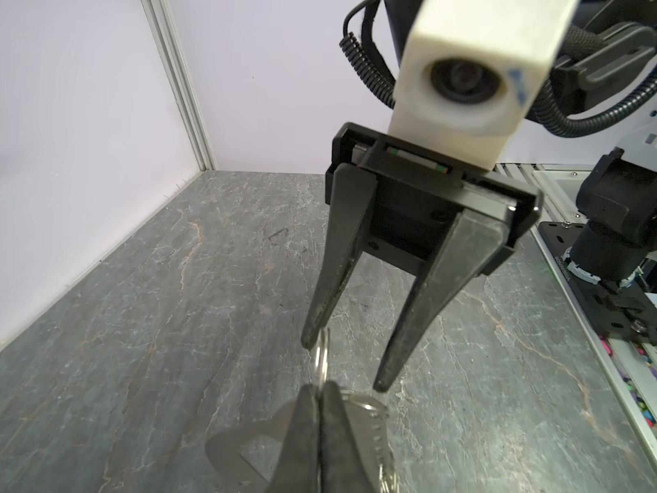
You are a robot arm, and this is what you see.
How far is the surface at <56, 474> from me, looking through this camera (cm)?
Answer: 24.6 cm
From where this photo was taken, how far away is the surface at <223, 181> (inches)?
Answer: 25.9 in
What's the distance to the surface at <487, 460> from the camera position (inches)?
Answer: 9.7 in
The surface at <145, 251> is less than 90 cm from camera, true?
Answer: yes
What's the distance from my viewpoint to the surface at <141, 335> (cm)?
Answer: 35.1 cm
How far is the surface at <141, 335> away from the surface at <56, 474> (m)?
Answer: 0.138 m
